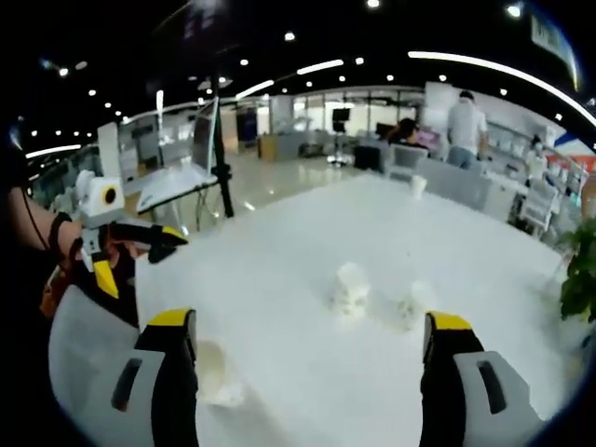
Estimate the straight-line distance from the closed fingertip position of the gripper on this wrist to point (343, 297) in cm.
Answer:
16.4

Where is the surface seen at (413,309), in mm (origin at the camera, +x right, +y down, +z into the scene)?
(147, 115, 231)

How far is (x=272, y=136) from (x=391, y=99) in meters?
3.423

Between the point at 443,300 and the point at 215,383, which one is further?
the point at 443,300

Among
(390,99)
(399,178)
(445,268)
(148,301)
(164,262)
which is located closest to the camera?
(148,301)

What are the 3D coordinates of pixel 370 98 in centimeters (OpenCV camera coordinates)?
(171.9, -358.7, 447.5)

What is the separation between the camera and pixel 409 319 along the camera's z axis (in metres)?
0.239

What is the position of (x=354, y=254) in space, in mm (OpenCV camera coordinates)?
(108, 65, 456)

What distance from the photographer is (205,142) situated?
0.509m

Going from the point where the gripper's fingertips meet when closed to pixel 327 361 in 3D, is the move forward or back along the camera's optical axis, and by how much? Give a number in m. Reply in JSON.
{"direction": "forward", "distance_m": 0.105}

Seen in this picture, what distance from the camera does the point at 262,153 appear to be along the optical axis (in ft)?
16.634

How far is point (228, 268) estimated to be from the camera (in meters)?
0.415

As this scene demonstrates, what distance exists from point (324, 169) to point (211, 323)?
4.580 metres

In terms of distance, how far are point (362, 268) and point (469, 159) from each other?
7.097 ft

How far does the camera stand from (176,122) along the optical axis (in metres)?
4.091

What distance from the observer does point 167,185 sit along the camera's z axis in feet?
1.782

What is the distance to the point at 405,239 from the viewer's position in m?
0.504

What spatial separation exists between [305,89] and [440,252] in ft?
20.361

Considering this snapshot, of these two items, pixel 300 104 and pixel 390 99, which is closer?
pixel 390 99

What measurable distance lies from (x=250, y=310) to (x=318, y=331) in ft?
0.412

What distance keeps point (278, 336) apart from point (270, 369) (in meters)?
0.059

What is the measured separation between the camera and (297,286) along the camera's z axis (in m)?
0.371

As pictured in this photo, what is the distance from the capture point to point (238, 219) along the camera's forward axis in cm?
63.0

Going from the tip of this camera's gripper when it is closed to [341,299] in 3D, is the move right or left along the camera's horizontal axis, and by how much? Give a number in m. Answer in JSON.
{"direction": "right", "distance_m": 0.038}

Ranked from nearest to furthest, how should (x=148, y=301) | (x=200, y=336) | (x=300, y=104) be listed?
(x=200, y=336), (x=148, y=301), (x=300, y=104)

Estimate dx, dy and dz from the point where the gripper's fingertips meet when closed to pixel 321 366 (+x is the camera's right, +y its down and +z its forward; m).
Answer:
(0.007, 0.139, 0.098)

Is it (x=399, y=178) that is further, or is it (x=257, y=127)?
(x=257, y=127)
